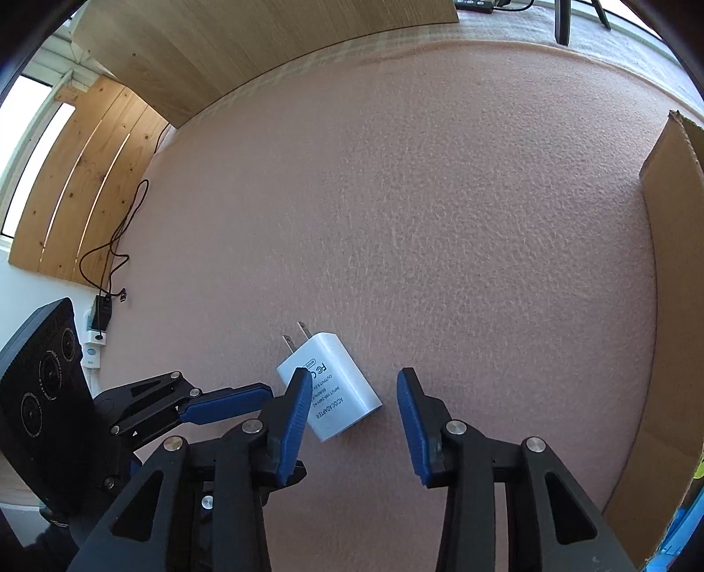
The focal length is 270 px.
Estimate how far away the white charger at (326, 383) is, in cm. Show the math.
Real span: about 4.6 cm
Edges: (301, 345), (352, 424)
Span in the image = sqrt((352 - 301)^2 + (424 - 345)^2) = 94 px
Distance from the camera = focal length * real span / span in the image = 270 * 4.6 / 94 = 13.2 cm
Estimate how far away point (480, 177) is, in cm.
13.1
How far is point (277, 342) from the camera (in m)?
0.171
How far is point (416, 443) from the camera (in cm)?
7.7
